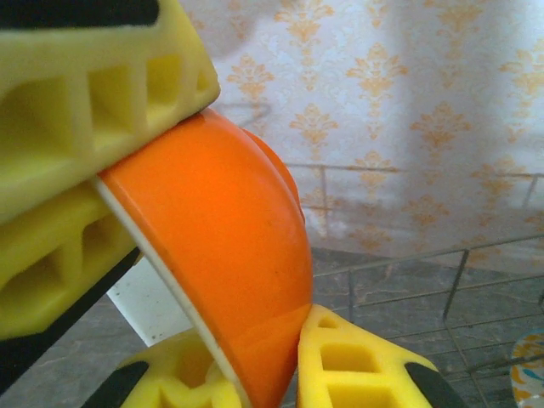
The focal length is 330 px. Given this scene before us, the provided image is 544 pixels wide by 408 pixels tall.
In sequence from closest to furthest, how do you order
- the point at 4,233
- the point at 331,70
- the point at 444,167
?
the point at 4,233 < the point at 331,70 < the point at 444,167

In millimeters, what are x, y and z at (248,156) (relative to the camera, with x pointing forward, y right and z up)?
(74, -6, 10)

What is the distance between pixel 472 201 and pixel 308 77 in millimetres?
251

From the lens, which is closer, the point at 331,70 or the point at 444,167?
the point at 331,70

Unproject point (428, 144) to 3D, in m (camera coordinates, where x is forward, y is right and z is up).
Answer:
(0.378, 0.175, 0.065)

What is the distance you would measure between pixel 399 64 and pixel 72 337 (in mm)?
570

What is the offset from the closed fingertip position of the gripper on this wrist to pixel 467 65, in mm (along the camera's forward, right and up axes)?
(221, 183, 164)

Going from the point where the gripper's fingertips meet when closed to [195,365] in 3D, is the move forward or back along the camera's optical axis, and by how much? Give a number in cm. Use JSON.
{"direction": "back", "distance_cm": 2.8}

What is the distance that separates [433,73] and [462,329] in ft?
1.01

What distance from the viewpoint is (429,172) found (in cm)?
40.1

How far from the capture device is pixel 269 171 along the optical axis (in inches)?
3.08

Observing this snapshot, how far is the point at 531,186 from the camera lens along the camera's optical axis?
37.4 cm

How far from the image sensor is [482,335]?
0.40 m

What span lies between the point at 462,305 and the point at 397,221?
0.14 meters

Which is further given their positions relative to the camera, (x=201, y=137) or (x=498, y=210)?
(x=498, y=210)

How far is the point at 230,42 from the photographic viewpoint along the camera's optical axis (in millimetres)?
368

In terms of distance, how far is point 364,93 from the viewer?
362mm

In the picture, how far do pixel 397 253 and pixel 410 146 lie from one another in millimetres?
189

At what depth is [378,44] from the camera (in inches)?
12.82

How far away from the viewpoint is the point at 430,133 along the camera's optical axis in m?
0.37

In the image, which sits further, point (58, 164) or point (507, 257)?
point (507, 257)

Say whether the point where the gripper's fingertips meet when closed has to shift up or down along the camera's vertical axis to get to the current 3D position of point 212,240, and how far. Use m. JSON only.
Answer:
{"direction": "up", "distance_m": 0.028}

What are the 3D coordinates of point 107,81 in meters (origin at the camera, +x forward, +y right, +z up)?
(0.047, -0.024, 0.017)

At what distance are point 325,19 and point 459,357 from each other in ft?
1.32

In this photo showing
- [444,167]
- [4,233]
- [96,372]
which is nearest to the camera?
[4,233]

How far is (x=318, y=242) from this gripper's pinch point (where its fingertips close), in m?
0.45

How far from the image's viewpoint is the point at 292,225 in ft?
0.26
